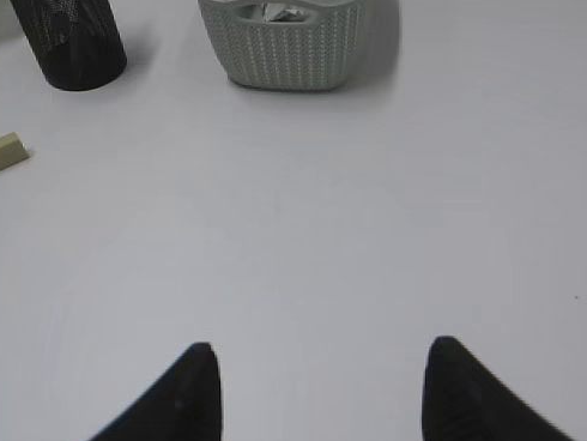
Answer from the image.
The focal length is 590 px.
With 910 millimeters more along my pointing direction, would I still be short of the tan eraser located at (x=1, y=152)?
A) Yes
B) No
B) No
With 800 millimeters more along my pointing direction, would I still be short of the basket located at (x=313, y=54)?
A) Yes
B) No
B) No
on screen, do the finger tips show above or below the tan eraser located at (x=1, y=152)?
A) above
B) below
B) below
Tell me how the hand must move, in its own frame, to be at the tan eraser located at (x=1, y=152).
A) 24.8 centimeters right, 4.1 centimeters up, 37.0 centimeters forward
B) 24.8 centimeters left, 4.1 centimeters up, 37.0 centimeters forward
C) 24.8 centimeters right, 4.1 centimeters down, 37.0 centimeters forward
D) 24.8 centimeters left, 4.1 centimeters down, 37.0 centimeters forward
D) 24.8 centimeters left, 4.1 centimeters down, 37.0 centimeters forward
